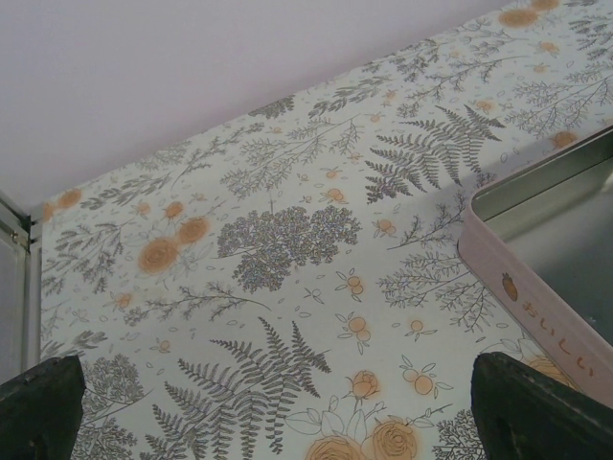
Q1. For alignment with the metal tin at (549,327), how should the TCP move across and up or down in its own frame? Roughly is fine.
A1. right: 0.17 m and down: 0.09 m

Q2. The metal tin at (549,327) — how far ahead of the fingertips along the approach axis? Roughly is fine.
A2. 0.13 m

